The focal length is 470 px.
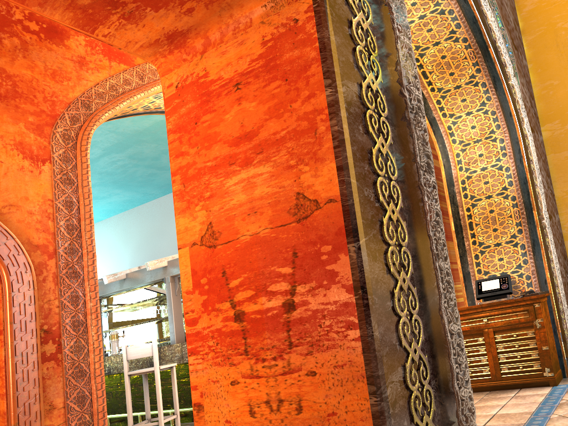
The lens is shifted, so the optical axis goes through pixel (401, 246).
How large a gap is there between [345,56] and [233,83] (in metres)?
0.60

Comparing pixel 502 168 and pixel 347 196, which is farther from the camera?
pixel 502 168

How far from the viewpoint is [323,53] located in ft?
7.01

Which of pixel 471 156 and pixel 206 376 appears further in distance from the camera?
pixel 471 156

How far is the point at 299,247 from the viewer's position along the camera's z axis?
214 cm

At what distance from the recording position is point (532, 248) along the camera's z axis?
595cm

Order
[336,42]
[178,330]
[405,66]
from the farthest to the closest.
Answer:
1. [178,330]
2. [405,66]
3. [336,42]

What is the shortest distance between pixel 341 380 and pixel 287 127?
3.87ft

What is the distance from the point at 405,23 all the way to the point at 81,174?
3242mm

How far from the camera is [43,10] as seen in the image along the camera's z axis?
212 cm

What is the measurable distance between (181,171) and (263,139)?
583mm

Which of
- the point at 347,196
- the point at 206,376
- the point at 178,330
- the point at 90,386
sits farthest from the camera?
the point at 178,330

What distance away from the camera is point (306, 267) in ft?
6.95

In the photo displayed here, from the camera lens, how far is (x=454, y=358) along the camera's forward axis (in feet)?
7.93

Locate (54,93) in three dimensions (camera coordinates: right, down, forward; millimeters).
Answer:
(-3059, -1356, 4177)

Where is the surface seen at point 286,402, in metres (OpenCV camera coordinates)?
(-0.49, 0.70, 2.13)

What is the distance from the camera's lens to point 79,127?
429 cm

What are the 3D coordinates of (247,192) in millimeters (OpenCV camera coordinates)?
(-741, -267, 2307)

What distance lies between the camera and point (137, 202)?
10285 millimetres

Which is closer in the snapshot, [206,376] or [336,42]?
[336,42]

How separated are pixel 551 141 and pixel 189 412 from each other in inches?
284

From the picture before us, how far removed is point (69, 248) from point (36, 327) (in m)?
0.70

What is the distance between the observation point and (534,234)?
19.5 ft
